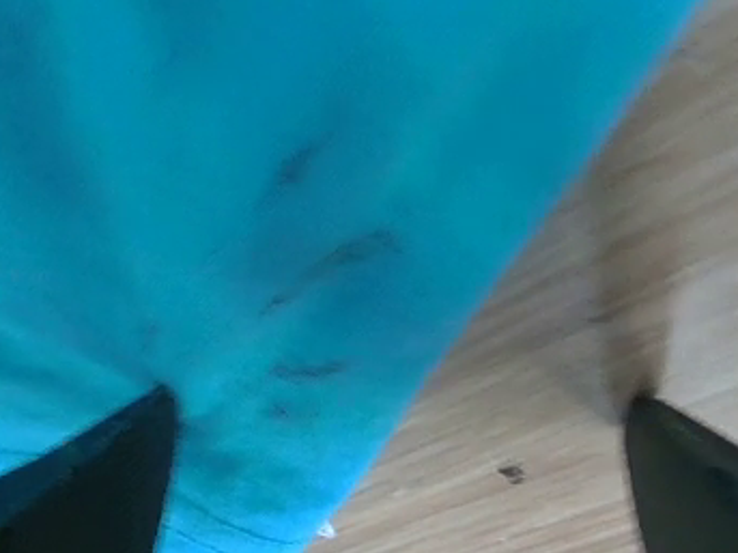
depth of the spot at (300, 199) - 11.6 centimeters.
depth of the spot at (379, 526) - 18.2 centimeters.
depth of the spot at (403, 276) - 12.5 centimeters.
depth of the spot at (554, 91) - 10.1 centimeters.
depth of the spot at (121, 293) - 13.2 centimeters.
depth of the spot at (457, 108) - 10.3 centimeters.
